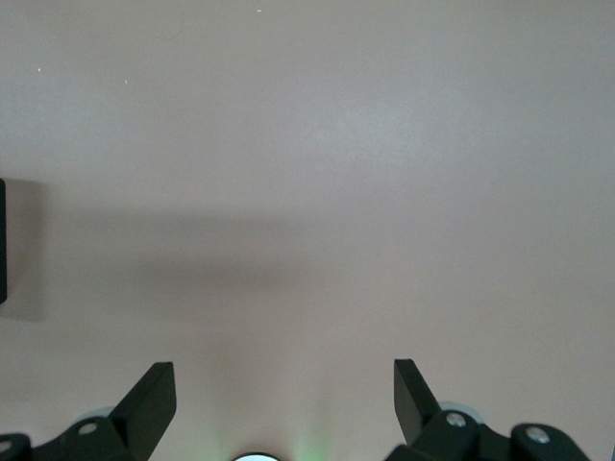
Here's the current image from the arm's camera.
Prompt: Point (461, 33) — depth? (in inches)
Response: 22.5 in.

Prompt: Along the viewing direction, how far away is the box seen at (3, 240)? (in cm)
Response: 63.2 cm.

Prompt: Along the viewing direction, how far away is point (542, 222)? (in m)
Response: 0.623 m.

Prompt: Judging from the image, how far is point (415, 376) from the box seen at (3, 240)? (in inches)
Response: 29.7 in.

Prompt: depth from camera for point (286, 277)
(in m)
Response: 0.648 m.

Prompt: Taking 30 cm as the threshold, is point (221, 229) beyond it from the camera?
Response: Yes.

